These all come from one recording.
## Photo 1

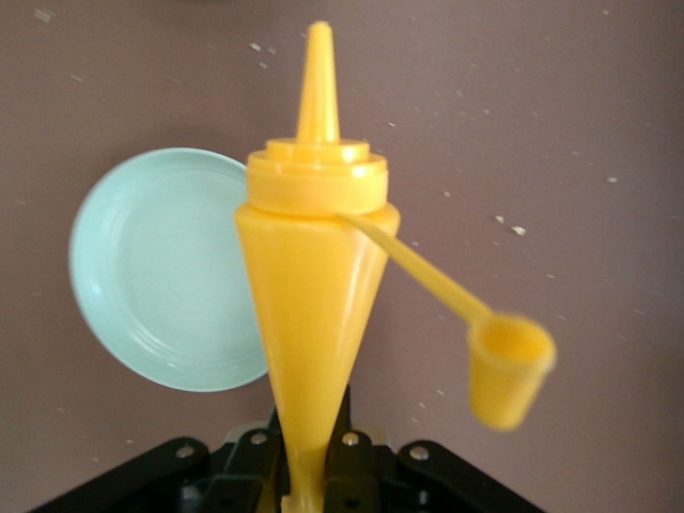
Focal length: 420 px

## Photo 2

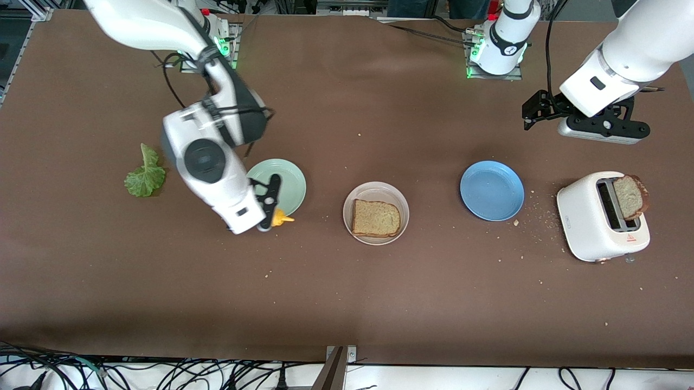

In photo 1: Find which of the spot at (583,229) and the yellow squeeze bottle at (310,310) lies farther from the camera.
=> The spot at (583,229).
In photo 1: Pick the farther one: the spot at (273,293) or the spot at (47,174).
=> The spot at (47,174).
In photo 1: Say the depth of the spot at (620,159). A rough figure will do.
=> 12 inches.
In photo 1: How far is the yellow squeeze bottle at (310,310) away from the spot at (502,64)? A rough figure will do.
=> 12 inches.
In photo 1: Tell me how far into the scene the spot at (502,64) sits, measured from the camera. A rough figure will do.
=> 12 inches.
